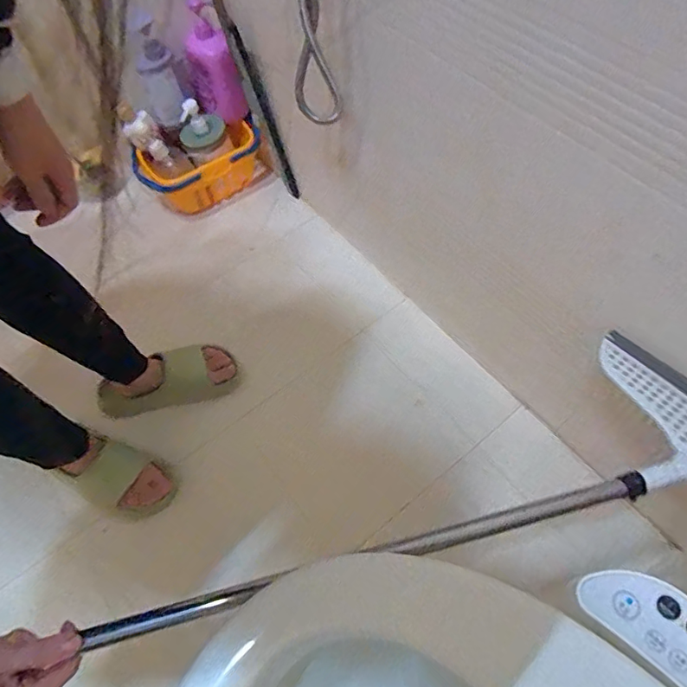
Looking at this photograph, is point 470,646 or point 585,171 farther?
point 585,171

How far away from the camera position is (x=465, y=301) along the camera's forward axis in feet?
2.802

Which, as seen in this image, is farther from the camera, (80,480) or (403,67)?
(80,480)

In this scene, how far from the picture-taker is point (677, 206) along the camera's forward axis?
0.459m

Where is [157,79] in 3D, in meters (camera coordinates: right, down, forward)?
(-0.372, -0.530, 0.990)

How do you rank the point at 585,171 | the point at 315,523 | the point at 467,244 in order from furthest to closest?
the point at 315,523
the point at 467,244
the point at 585,171

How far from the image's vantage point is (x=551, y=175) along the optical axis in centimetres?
56.4

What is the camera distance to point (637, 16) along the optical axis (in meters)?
0.407

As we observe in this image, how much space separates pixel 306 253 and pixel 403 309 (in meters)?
0.257

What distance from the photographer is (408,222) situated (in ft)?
2.860

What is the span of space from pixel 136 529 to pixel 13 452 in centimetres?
24.7

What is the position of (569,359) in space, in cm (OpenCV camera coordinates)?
(32.5, 2.3, 71.1)

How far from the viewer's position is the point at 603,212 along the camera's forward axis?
1.761ft

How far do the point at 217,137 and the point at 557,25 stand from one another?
31.65 inches

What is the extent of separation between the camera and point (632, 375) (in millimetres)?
562

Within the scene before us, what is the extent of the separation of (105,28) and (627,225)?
3.149 feet

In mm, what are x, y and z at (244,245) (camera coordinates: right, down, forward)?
(-222, -220, 1107)

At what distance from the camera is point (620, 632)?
13.56 inches

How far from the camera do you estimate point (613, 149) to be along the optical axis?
0.479 metres

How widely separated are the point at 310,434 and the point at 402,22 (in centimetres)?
66.8

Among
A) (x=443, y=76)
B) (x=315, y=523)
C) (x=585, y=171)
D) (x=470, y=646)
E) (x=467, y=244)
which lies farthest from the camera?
(x=315, y=523)

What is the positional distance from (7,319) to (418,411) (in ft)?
2.191

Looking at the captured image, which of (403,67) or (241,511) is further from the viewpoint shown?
(241,511)
